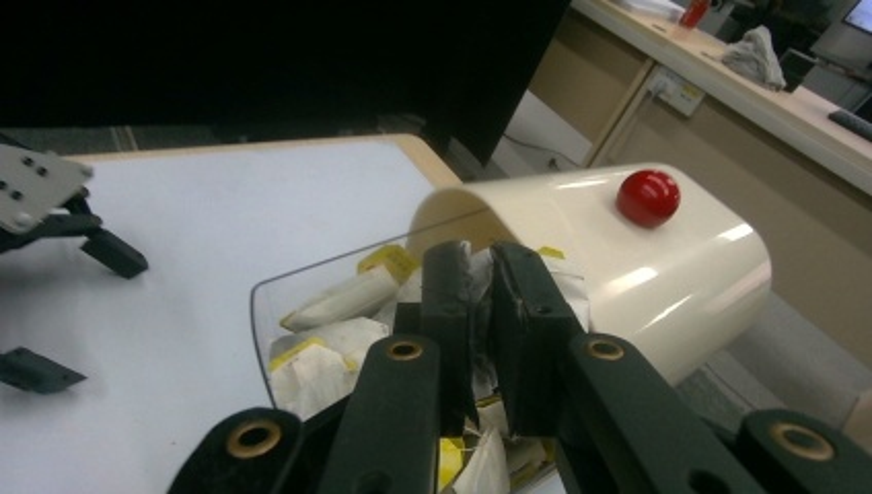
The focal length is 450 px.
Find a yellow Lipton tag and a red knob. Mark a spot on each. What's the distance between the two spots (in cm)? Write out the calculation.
Yellow Lipton tag: pixel (391, 256), depth ~ 21.5 cm
Red knob: pixel (648, 194), depth ~ 19.8 cm
Difference across the image ~ 11.9 cm
Depth difference = 21.5 - 19.8 = 1.7 cm
Distance = sqrt(difference across the image**2 + depth difference**2) = sqrt(11.9**2 + 1.7**2) = 12.0 cm
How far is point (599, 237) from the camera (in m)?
0.186
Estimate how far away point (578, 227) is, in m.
0.186
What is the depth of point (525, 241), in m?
0.169
